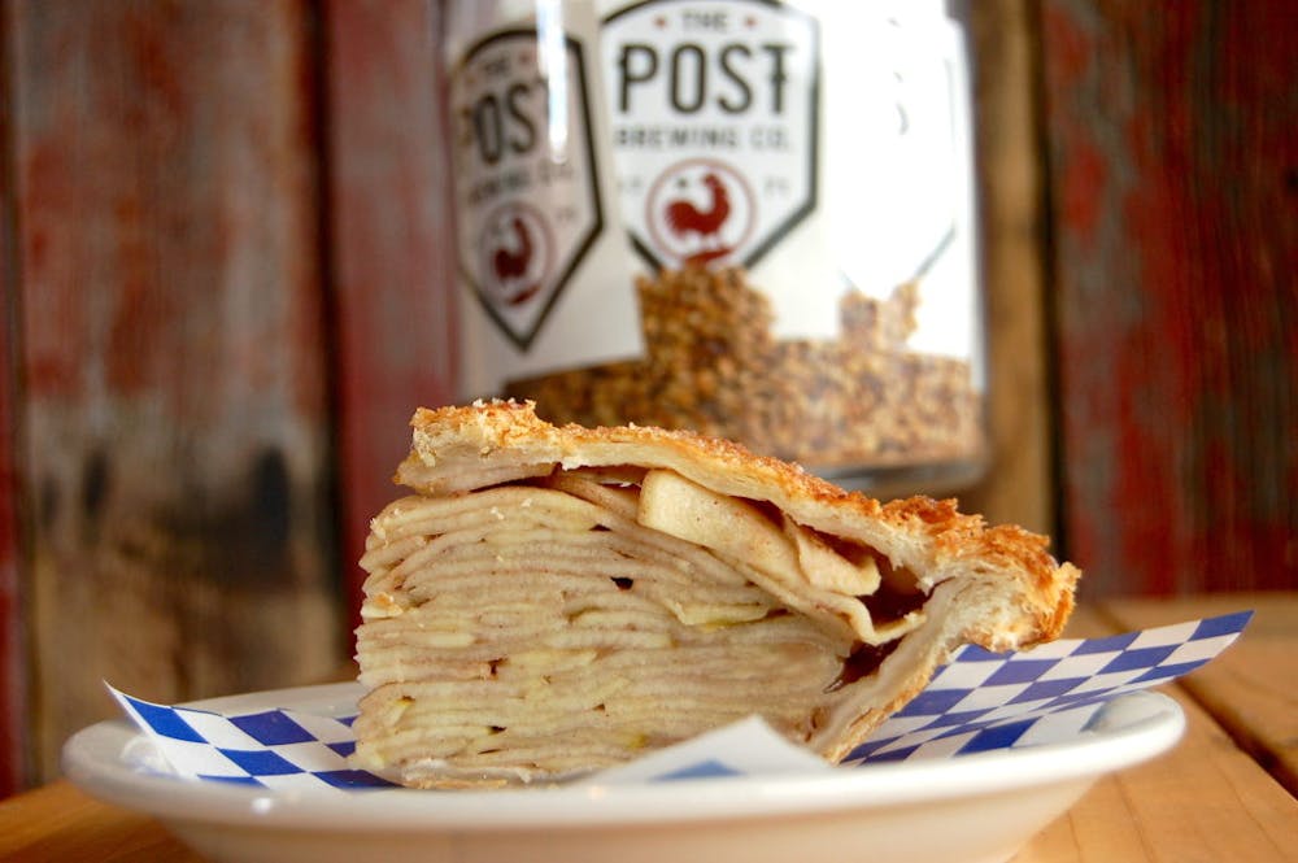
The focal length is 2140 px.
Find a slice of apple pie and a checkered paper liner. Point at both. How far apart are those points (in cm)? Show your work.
Slice of apple pie: at (654, 598), depth ≈ 40.3 cm
Checkered paper liner: at (919, 728), depth ≈ 41.7 cm
Gap in the image plane ≈ 5.8 cm
Depth gap = 41.7 - 40.3 = 1.4 cm
Distance = √(gap in the image plane² + depth gap²) = √(5.8² + 1.4²) = 6.0 cm
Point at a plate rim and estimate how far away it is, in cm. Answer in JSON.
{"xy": [600, 800], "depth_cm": 30.4}
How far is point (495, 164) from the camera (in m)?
0.608
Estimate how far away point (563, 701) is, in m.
0.408
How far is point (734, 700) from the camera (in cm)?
40.2
